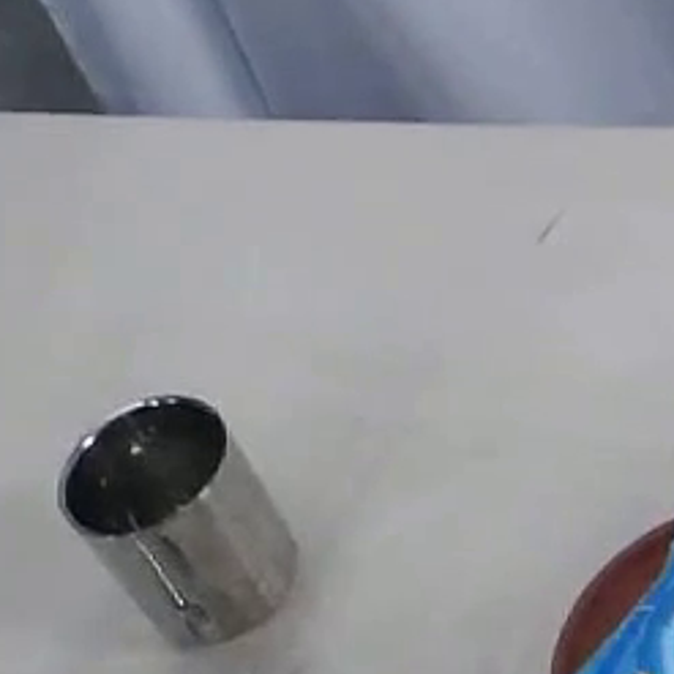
Test: the cup located at x=165, y=497 width greater than 40 millimetres?
Answer:
yes
What's the span of the cup located at x=165, y=497 along its longest direction? No need to be exact.
Answer:
100 millimetres
